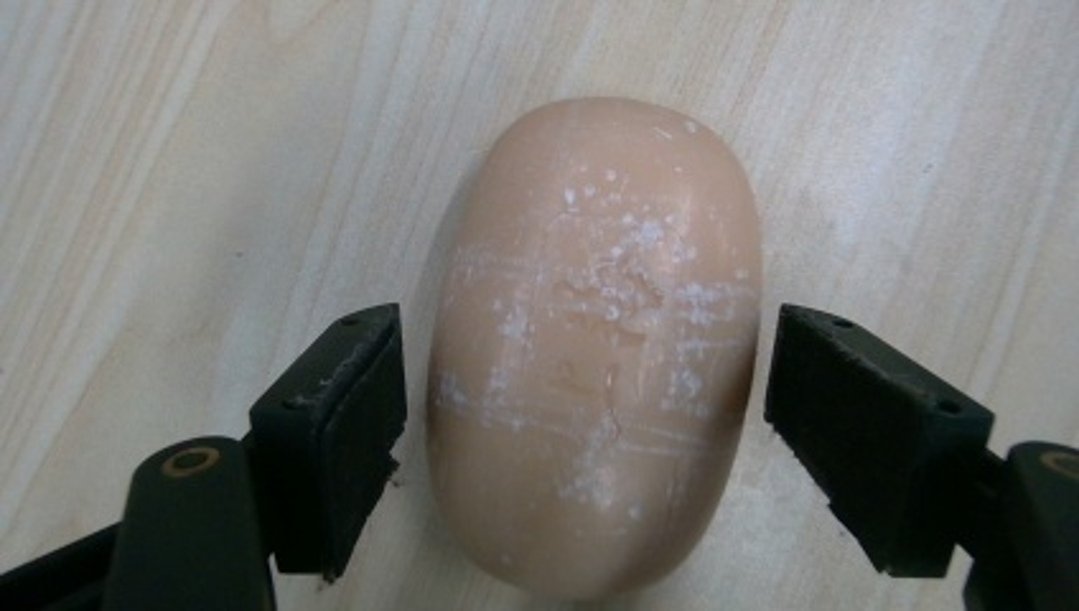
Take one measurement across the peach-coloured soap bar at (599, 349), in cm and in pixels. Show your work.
Physical span ≈ 4.8 cm
Endpoints: (436, 325), (751, 373)
Span in pixels = √((751 - 436)² + (373 - 325)²) = 319 px
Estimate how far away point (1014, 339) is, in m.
0.118
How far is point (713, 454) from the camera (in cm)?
8.8
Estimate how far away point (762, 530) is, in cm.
11.8
